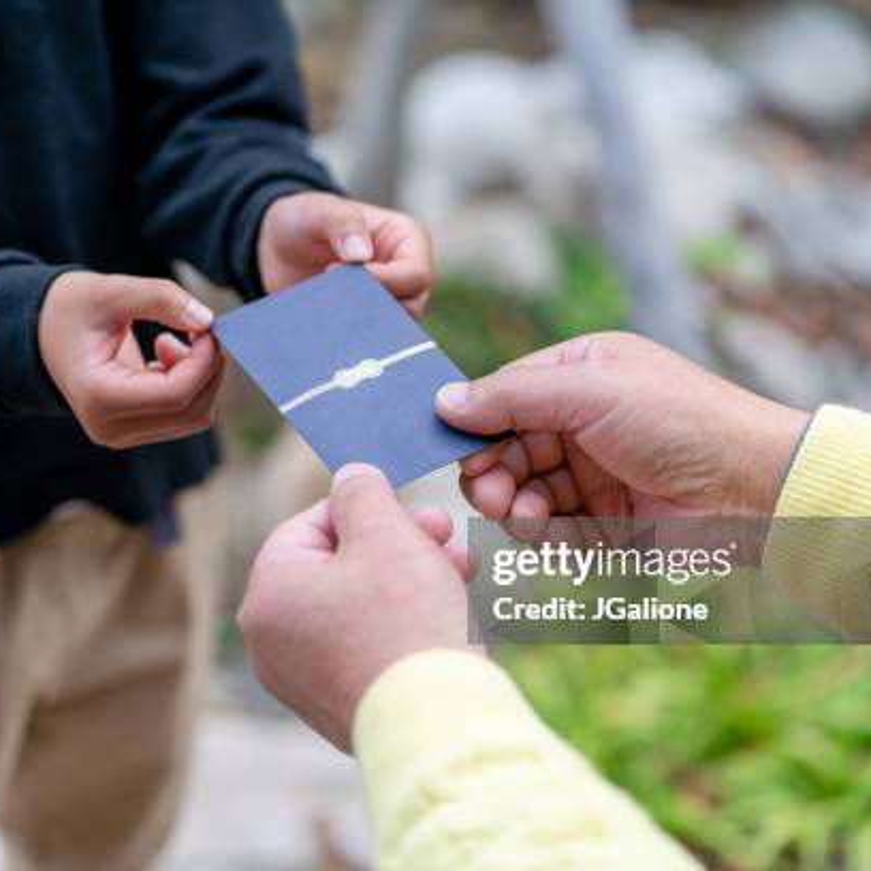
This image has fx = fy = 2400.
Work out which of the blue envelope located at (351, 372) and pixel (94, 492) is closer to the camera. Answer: the blue envelope located at (351, 372)
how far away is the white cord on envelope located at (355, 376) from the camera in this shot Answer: around 0.908m
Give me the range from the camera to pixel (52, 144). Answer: around 1.018m
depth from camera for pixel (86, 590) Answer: around 1.100m
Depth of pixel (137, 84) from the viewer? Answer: around 1.067m
